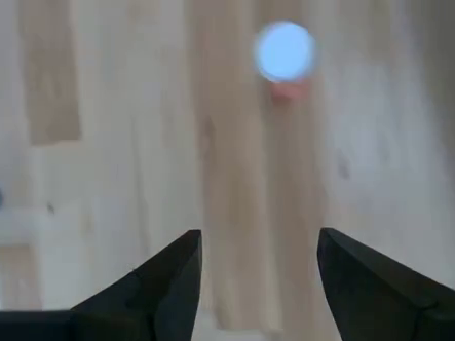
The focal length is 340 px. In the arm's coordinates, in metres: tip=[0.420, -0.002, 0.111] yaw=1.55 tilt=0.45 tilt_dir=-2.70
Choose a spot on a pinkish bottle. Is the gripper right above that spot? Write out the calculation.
Pinkish bottle: pixel (286, 51)
Going straight down, the gripper lands at: (282, 221)
Offset right in the picture ≈ 0.006 m
Offset up in the picture ≈ 0.084 m
Picture right, in the arm's axes = (cos(yaw), sin(yaw)) = (cos(1.55), sin(1.55)) = (0.021, 1.000)
Picture up, in the arm's axes = (-sin(yaw), cos(yaw)) = (-1.000, 0.021)
Move = offset right × picture right + offset up × picture up = 0.006 × (0.021, 1.000) + 0.084 × (-1.000, 0.021) = (-0.084, 0.008) m
Target = tip + move = (0.420, -0.002) + (-0.084, 0.008) = (0.336, 0.006) m
Length of the move = √((-0.084)² + 0.008²) = 0.084 m
Lined up (within 0.02 m)? 0.084 ≥ 0.02, so no
